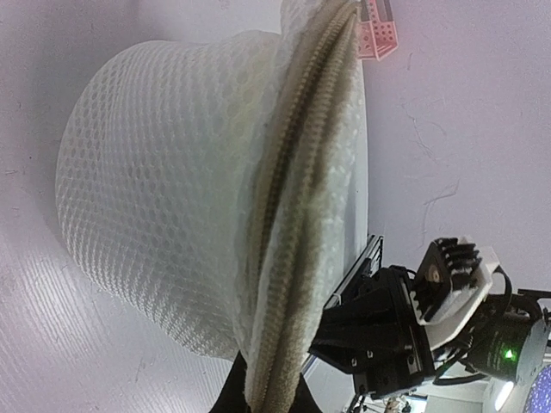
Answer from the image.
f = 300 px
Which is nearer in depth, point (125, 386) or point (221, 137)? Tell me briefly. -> Between point (125, 386) and point (221, 137), the one more in the foreground is point (221, 137).
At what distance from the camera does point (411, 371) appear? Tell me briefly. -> From where the picture was taken, point (411, 371) is about 6.7 inches away.
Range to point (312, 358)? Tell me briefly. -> The estimated depth of point (312, 358) from the camera is 17.0 inches.
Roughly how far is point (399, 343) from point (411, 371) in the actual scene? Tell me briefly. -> Measured point to point, point (399, 343) and point (411, 371) are 1.1 inches apart.
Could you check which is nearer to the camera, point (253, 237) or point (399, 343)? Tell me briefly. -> For point (253, 237) versus point (399, 343), closer to the camera is point (253, 237).
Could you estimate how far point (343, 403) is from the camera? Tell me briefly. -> From the viewpoint of this photo, point (343, 403) is 28.5 inches away.
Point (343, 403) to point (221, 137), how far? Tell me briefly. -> The Euclidean distance from point (343, 403) to point (221, 137) measures 36.5 inches.
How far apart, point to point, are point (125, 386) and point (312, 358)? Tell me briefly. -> The Euclidean distance from point (125, 386) to point (312, 358) measures 13.4 inches.
